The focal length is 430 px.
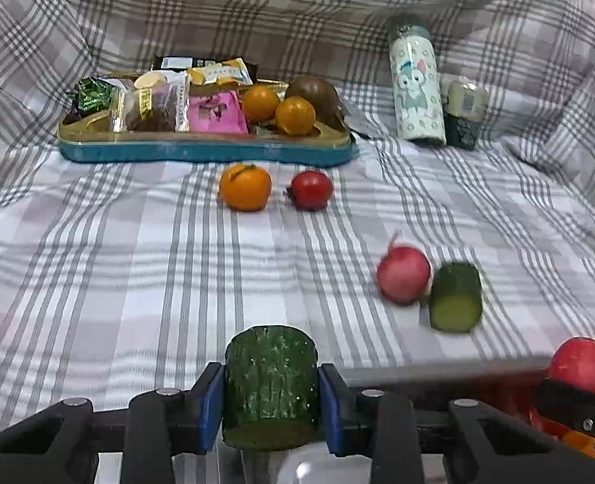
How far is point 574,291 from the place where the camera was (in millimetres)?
334

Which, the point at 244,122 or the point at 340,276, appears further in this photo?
the point at 244,122

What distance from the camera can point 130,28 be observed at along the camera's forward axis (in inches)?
19.45

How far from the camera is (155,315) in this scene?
235mm

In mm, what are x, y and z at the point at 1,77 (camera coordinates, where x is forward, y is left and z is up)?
(329, 293, 173)

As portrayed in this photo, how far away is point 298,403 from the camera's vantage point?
5.05 inches

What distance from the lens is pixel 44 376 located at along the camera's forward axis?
0.186m

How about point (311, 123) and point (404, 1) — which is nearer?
point (311, 123)

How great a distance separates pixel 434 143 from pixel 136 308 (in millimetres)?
445

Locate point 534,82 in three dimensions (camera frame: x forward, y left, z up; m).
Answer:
(0.534, -0.355, 0.244)

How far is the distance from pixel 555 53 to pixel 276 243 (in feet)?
1.717

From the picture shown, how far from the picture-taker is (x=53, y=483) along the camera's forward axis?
5.3cm

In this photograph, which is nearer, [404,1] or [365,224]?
[365,224]

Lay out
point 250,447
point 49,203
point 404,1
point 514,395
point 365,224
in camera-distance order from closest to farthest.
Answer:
point 250,447 → point 514,395 → point 49,203 → point 365,224 → point 404,1

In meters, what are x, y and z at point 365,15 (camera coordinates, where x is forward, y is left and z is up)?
(0.522, -0.096, 0.312)

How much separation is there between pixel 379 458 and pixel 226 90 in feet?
1.428

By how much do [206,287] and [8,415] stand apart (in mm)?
143

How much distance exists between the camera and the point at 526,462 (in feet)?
0.204

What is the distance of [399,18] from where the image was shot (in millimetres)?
531

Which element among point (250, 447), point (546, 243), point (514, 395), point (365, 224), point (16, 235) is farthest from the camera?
point (546, 243)

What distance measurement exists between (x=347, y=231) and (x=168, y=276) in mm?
150

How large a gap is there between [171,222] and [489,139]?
20.26 inches

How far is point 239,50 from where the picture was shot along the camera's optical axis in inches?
21.82
